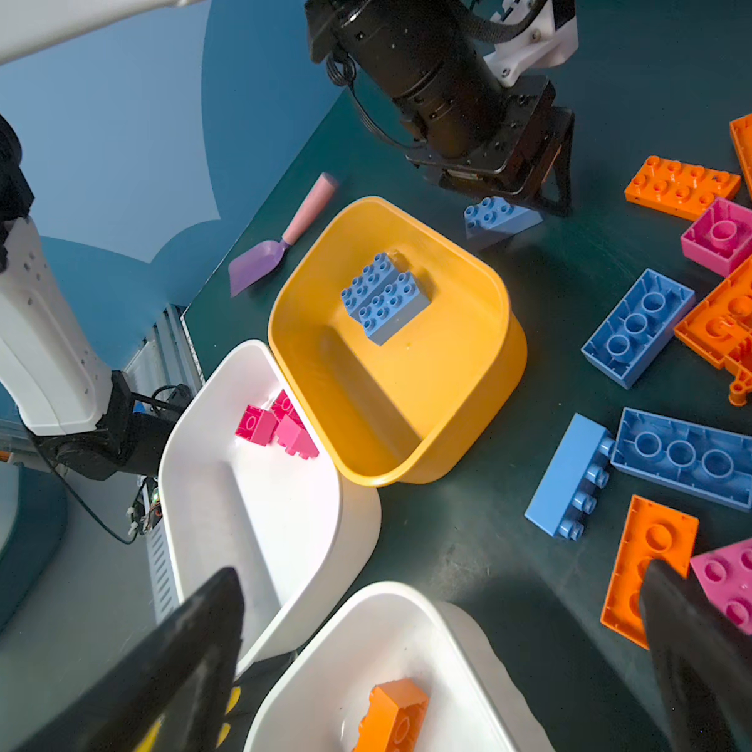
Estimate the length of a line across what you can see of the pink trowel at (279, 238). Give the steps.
Real size ≈ 20.2 cm
Opposite edges: (231, 285), (336, 183)
Apparent size = √((336 − 231)² + (285 − 183)²) = 146 px
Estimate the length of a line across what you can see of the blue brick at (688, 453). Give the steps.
Real size ≈ 3.4 cm
Opposite edges: (680, 490), (696, 424)
Apparent size = √((696 − 680)² + (490 − 424)²) = 68 px
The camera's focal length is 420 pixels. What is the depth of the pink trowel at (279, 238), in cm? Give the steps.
Distance = focal length × real size ÷ apparent size = 420 × 20.2 ÷ 146 = 58.1 cm
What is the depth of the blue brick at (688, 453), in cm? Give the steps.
Distance = focal length × real size ÷ apparent size = 420 × 3.4 ÷ 68 = 21.0 cm
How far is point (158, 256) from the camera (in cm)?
68.6
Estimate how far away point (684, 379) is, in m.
0.25
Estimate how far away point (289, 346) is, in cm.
39.9
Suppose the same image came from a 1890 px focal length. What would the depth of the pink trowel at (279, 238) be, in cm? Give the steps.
Distance = focal length × real size ÷ apparent size = 1890 × 20.2 ÷ 146 = 261.5 cm
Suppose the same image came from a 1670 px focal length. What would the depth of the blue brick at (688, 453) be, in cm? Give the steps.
Distance = focal length × real size ÷ apparent size = 1670 × 3.4 ÷ 68 = 83.5 cm
